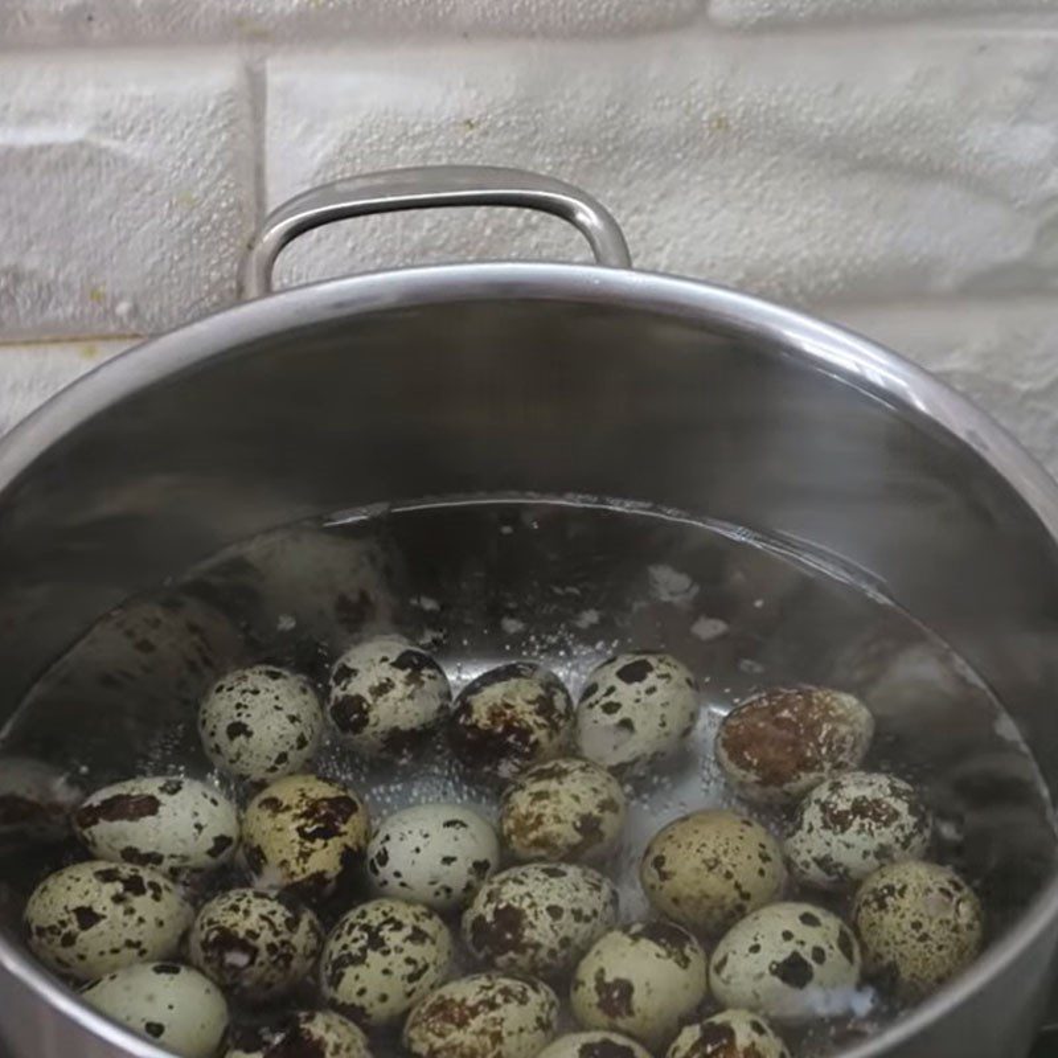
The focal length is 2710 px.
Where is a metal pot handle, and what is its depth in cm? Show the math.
Location: (431, 197)
Endpoints: (265, 221), (598, 203)
Size in the image = sqrt((598 - 265)^2 + (221 - 203)^2) = 333 px
Real size ≈ 7.3 cm
Distance = focal length * real size / size in the image = 2710 * 7.3 / 333 = 59.4 cm
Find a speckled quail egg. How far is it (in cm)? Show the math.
Location: (105, 918)
Endpoints: (25, 925), (193, 911)
Size in the image = sqrt((193 - 25)^2 + (925 - 911)^2) = 169 px
Real size ≈ 3.5 cm
Distance = focal length * real size / size in the image = 2710 * 3.5 / 169 = 56.1 cm
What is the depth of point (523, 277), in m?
0.606
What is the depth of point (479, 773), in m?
0.619
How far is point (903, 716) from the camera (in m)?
0.623
